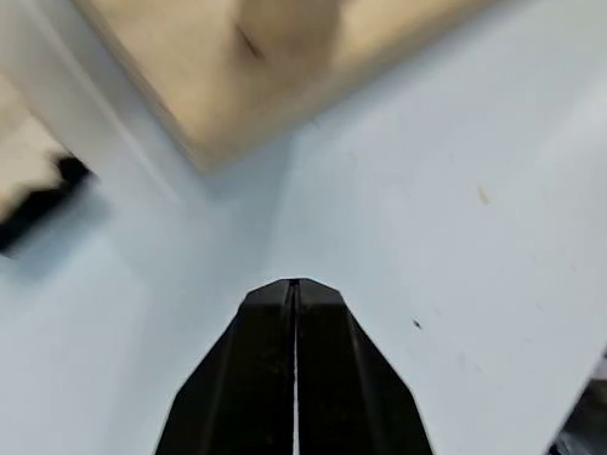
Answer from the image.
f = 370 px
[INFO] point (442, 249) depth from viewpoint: 17.2cm.
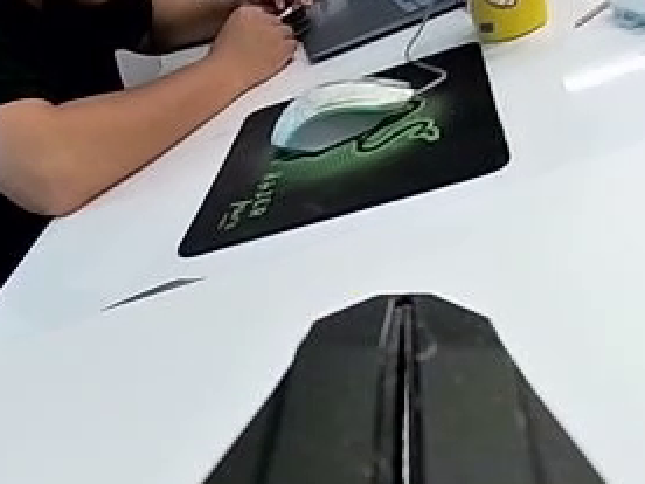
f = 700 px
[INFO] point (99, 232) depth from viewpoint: 59.5cm.
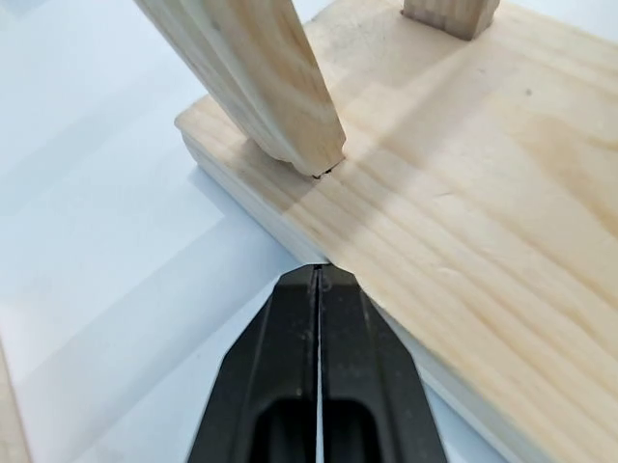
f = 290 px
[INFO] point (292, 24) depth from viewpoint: 6.9cm.
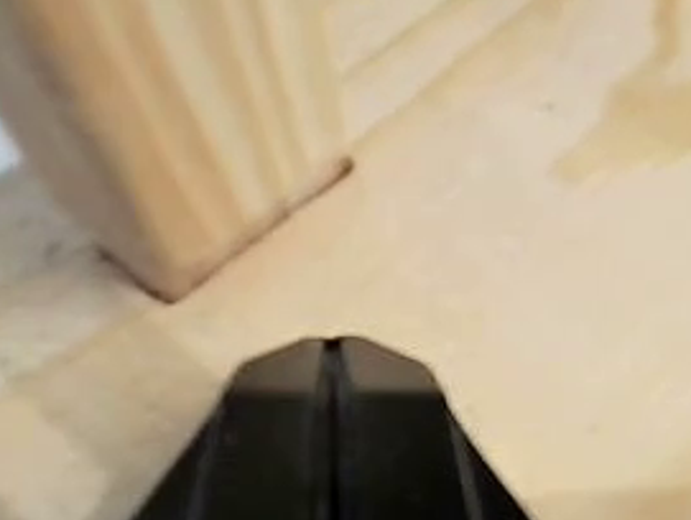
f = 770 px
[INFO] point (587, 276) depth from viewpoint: 11.6cm.
